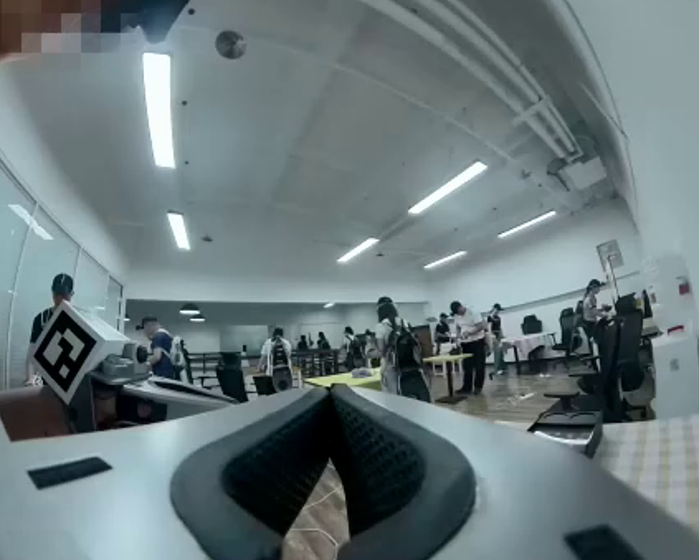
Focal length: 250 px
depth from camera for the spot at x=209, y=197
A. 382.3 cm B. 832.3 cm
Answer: A.
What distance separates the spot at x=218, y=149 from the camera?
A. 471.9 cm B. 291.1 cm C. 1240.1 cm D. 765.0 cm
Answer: B.
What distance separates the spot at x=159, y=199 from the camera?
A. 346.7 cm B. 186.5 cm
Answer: A.
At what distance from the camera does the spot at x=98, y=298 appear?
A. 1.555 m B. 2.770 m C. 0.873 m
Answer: B.
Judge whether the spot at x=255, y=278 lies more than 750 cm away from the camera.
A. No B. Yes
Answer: A.
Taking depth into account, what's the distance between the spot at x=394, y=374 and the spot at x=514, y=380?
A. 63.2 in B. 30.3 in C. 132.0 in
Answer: C.
